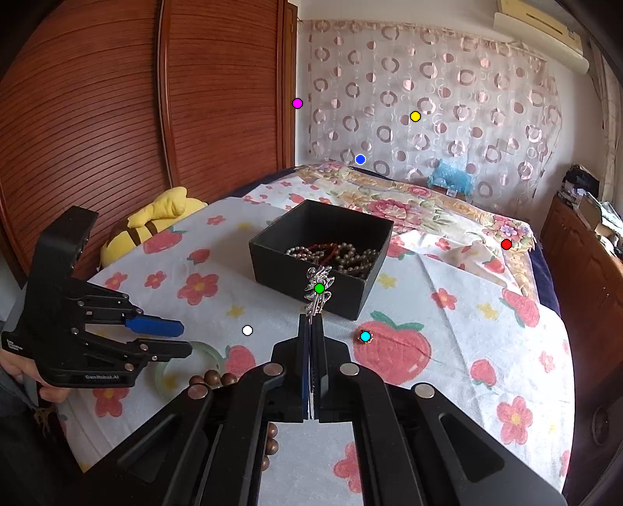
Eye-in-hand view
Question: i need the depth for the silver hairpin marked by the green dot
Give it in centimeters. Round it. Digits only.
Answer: 15

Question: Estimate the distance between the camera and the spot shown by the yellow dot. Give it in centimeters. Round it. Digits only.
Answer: 154

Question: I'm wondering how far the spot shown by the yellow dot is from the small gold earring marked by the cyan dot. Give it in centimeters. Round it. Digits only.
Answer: 198

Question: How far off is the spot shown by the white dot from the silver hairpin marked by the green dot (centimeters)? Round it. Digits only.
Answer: 12

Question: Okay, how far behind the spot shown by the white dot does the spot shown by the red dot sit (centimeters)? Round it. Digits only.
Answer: 64

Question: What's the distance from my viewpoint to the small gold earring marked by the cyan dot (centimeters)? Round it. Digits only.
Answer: 22

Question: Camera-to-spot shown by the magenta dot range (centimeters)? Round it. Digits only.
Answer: 196

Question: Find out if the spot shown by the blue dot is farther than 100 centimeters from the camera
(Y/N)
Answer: Y

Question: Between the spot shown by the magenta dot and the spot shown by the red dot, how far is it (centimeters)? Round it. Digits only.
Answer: 211

